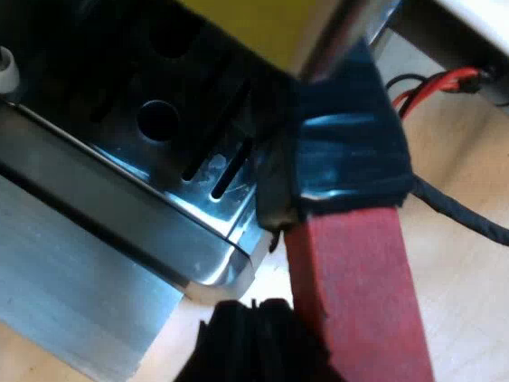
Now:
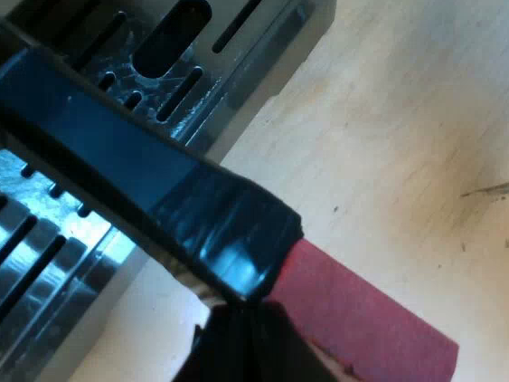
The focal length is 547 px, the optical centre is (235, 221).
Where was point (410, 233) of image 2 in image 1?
out of view
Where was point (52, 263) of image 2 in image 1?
hidden
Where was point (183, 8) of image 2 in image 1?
out of view
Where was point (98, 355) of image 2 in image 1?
hidden
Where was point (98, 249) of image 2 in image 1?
hidden
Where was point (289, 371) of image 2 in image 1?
on the gripper
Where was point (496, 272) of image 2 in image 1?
out of view
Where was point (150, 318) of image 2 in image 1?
hidden
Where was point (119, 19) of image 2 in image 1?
out of view
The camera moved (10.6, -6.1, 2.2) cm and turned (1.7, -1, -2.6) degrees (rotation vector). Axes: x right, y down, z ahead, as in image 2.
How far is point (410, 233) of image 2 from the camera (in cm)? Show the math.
Match in image 1: out of view, so can't triangulate
Depth: about 34.2 cm
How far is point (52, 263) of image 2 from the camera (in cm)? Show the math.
Match in image 1: hidden, so can't triangulate
Depth: about 24.1 cm
